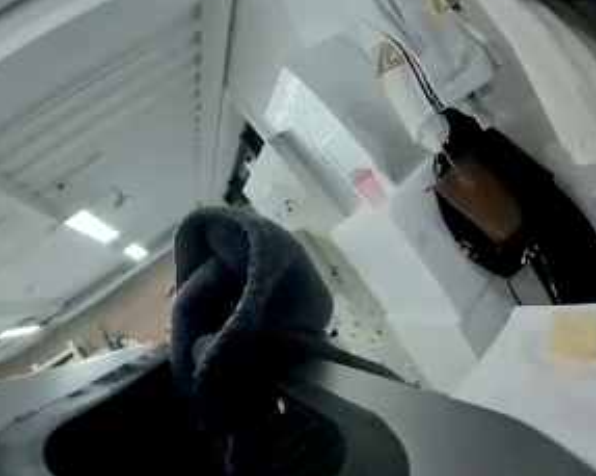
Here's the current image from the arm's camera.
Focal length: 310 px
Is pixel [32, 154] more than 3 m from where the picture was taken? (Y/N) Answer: N.
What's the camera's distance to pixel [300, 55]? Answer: 1.19 m.
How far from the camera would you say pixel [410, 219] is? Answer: 1.12 m.
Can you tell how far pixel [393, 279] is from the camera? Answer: 1.34 m.
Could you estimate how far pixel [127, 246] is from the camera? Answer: 4.56 m.
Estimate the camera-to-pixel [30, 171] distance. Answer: 1.73 m.
